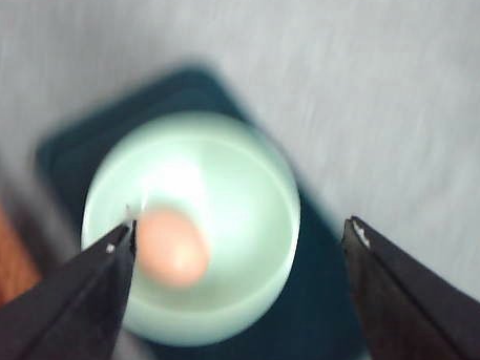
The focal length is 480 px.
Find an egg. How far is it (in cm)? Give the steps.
Pixel: (172, 251)
Endpoints: (173, 210), (173, 287)
Apparent span = 287 - 210 = 77 px
Real span ≈ 5.6 cm
Depth = focal length * real span / apparent span = 480 * 5.6 / 77 = 34.9 cm
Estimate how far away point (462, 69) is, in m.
0.443
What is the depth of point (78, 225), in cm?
34.9
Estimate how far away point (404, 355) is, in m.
0.091
